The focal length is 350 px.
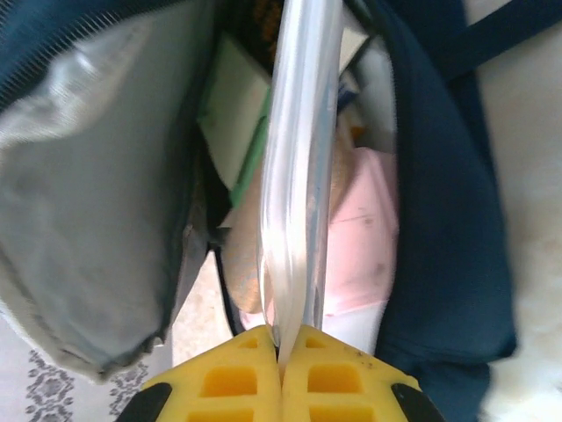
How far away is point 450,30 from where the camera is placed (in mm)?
189

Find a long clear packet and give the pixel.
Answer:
(294,132)

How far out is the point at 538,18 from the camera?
0.16m

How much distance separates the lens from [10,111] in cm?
9.6

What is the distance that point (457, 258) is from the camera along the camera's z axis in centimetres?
16.1

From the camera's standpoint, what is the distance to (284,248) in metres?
0.08

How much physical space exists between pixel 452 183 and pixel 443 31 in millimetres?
91

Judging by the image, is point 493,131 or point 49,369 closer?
point 493,131

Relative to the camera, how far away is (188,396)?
2.37 inches

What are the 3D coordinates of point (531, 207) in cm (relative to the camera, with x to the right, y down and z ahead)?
(12.7, -0.3, 17.3)

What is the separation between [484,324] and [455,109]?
10.5 cm

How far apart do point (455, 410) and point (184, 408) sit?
0.17 meters

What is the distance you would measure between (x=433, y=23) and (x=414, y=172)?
96mm

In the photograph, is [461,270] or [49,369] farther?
[49,369]

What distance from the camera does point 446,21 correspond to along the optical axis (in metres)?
0.19

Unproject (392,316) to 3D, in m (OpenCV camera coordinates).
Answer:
(0.054, 0.049, 0.166)

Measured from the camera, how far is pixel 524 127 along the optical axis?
0.18 metres

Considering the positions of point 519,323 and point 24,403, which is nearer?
point 519,323
